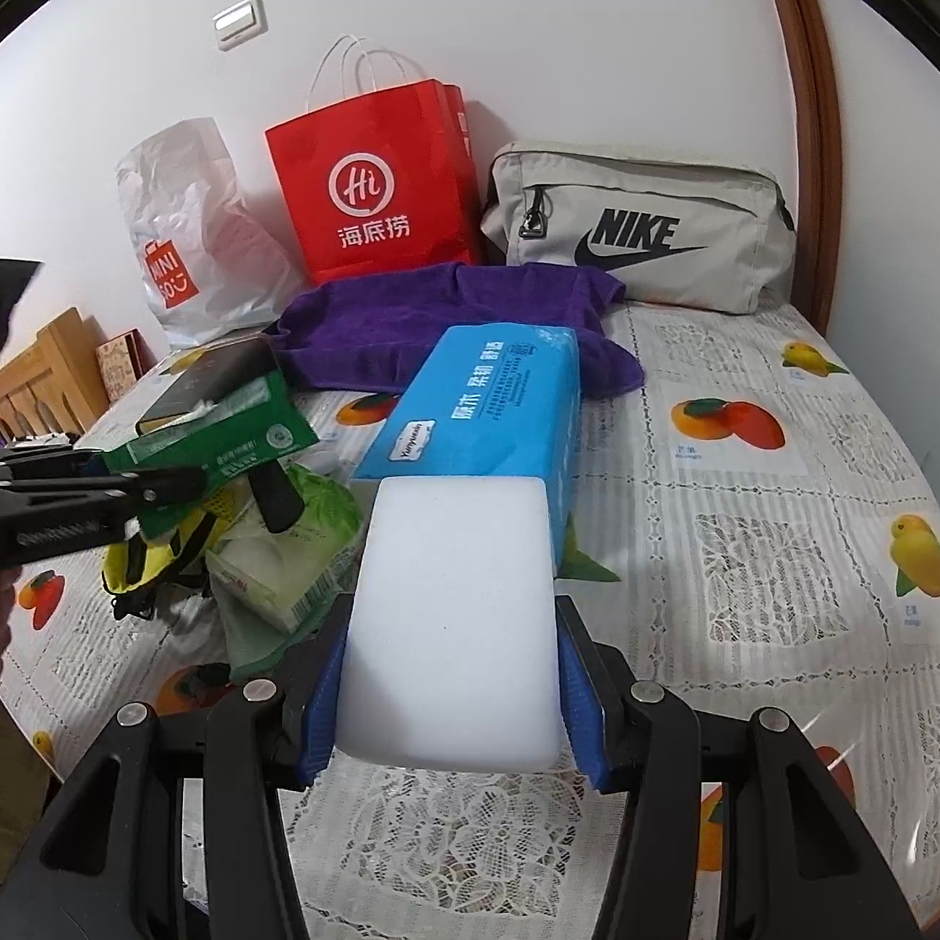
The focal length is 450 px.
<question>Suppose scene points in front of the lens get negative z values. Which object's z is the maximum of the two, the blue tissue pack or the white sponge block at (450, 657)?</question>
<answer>the white sponge block</answer>
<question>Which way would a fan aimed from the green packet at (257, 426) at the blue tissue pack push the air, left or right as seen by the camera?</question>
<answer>right</answer>
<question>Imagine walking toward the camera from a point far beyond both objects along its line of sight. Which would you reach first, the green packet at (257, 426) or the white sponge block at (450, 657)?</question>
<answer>the green packet</answer>
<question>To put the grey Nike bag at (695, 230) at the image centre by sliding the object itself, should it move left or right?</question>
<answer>left</answer>
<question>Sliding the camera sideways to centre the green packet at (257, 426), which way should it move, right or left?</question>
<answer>left</answer>
